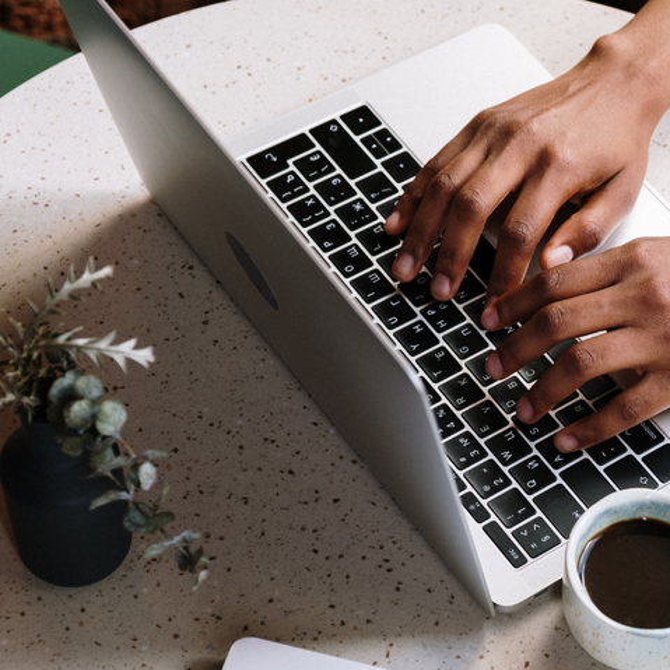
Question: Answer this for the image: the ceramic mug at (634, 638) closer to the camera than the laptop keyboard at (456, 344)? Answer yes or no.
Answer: yes

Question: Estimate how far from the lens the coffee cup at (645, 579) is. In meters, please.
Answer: 0.522 m

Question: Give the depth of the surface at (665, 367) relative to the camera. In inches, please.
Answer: 23.2 in

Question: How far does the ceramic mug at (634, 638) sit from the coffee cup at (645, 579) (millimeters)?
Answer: 26 mm

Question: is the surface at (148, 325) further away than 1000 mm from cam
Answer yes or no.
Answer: no

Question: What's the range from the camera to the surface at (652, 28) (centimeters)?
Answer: 70.0 cm

